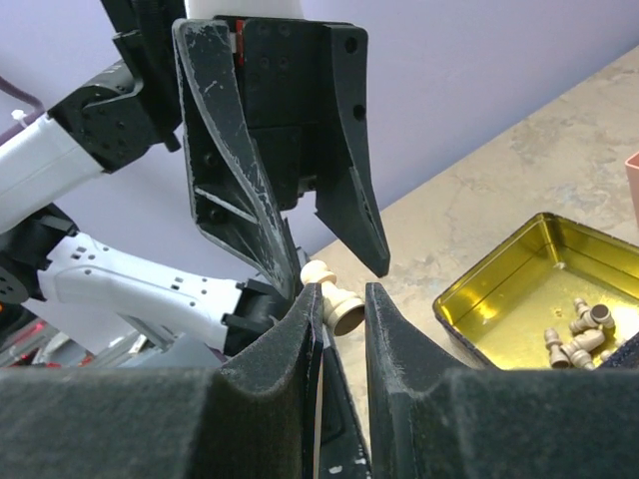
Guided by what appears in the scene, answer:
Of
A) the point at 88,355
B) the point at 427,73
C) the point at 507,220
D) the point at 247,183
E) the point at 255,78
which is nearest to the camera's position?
the point at 247,183

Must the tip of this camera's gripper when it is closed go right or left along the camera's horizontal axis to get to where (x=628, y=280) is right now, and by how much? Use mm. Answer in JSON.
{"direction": "right", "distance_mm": 293}

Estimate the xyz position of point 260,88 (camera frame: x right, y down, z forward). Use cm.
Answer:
(-2.8, -7.3, 21.4)

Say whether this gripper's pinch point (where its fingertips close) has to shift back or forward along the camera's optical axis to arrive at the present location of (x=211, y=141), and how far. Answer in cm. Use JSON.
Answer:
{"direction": "forward", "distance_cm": 6.3}

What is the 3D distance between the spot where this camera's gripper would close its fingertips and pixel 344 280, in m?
0.520

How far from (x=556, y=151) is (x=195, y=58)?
57.9 cm

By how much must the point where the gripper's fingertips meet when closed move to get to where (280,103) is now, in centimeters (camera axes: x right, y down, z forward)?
(-2.8, -8.6, 7.3)

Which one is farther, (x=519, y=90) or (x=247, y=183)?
(x=519, y=90)

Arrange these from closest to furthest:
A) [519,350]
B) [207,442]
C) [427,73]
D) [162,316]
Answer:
[207,442], [519,350], [162,316], [427,73]

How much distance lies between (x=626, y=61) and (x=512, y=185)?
1.024 feet

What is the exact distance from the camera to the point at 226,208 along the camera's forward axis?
224 millimetres

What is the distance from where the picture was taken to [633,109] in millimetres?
578

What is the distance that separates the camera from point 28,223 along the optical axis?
45.1 centimetres

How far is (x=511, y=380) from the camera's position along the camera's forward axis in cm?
3.2

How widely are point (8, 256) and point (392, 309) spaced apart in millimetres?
445

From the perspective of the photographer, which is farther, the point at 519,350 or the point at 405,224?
the point at 405,224

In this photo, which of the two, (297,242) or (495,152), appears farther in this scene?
(297,242)

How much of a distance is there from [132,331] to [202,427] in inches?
40.12

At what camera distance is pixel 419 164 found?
0.750 meters

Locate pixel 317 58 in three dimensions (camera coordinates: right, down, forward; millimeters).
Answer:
(-1, -91, 219)

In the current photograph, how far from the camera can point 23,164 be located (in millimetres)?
354

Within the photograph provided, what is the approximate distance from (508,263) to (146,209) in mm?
547

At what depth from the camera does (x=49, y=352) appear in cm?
121.2

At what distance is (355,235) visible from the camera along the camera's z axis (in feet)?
0.697

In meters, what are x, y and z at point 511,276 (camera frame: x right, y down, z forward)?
(0.222, 0.043, 0.485)

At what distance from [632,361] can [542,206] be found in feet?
0.870

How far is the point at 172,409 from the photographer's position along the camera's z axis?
0.033m
